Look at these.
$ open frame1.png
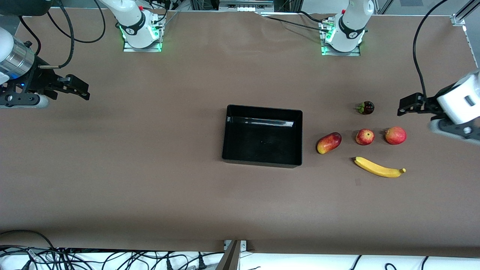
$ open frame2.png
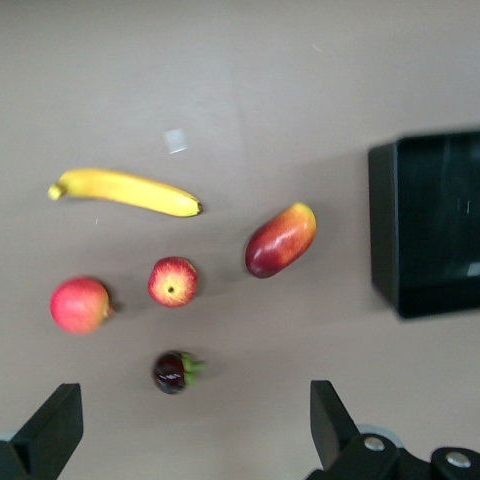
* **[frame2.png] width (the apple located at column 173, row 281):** 6.5 centimeters.
